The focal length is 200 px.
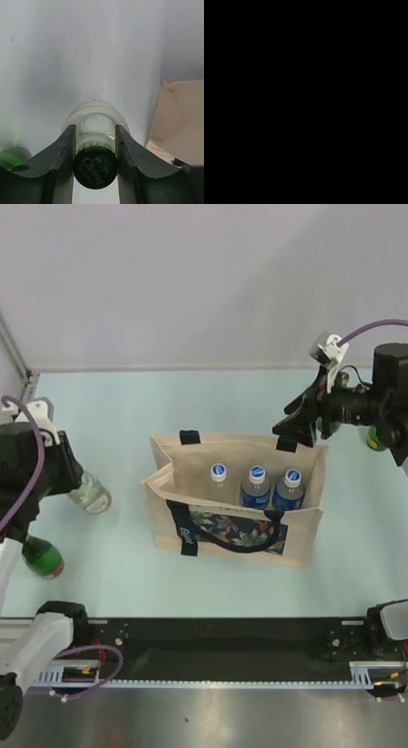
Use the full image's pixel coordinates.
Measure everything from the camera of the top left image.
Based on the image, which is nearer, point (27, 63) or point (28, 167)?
point (28, 167)

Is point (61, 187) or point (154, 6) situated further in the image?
point (154, 6)

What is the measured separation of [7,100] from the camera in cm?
35.3

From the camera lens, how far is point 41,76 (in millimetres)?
363

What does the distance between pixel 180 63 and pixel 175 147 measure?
17.2 centimetres

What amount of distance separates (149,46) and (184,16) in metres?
0.099

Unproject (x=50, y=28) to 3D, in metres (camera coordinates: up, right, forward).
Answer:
(0.132, -0.093, 0.368)

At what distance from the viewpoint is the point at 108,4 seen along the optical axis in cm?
38.7

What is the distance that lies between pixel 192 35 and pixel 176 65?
0.235 ft

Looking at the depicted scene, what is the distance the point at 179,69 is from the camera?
0.408m

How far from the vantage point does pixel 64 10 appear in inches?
14.66

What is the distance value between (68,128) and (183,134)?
0.833 ft

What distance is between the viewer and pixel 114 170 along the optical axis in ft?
0.395

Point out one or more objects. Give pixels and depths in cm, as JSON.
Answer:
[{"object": "dark green Chang cap", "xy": [95, 167], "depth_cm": 11.8}]

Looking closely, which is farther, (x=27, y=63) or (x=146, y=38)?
(x=146, y=38)

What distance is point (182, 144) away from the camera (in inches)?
12.71

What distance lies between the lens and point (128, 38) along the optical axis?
0.391m

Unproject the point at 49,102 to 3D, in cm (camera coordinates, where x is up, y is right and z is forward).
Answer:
(0.0, -9.5, 36.5)
